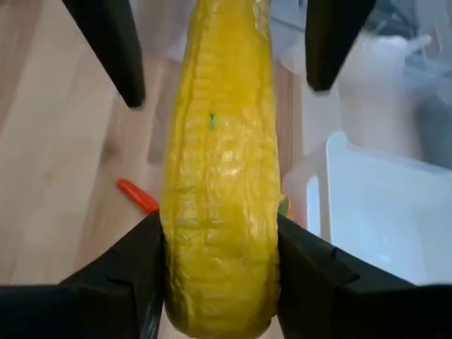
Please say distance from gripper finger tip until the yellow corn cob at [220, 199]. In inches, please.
1.2 in
